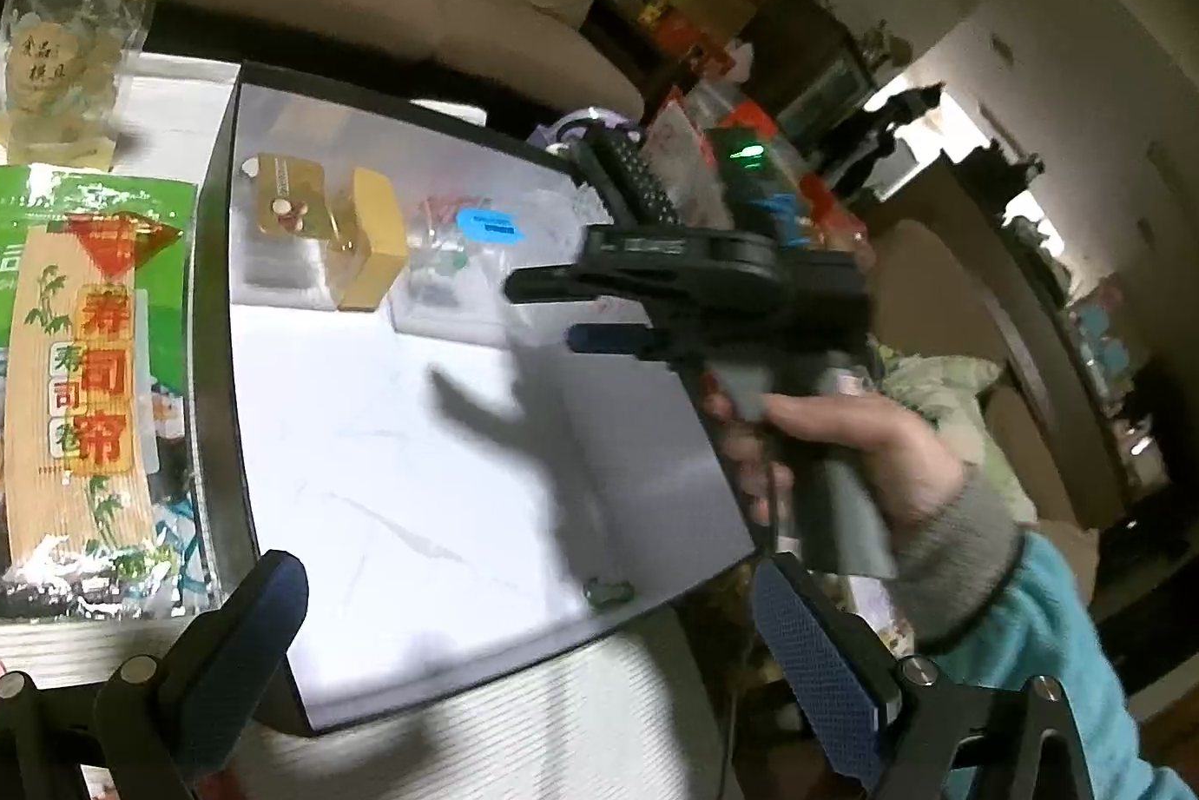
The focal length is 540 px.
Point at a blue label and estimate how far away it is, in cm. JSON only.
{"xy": [489, 223], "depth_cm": 34.6}
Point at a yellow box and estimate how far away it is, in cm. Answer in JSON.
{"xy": [375, 236], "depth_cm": 30.8}
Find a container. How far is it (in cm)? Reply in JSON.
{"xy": [224, 327], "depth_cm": 16.2}
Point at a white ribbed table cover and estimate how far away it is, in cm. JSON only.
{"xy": [463, 796], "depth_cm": 22.4}
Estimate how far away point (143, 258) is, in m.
0.249
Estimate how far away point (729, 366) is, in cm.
23.1
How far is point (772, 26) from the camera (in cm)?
171.1
